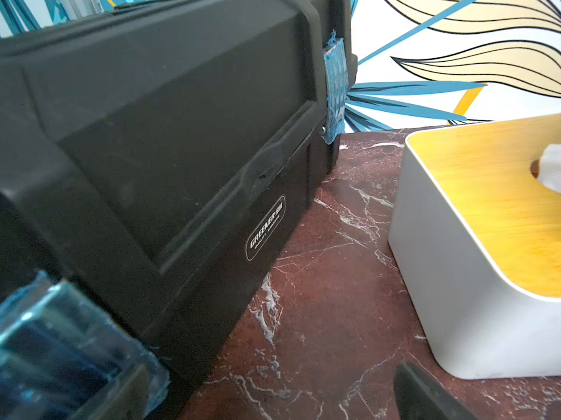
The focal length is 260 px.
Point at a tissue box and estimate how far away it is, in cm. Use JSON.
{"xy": [520, 271], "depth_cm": 10.5}
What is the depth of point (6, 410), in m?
0.067
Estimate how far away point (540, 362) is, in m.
0.139
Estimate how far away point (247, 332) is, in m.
0.203
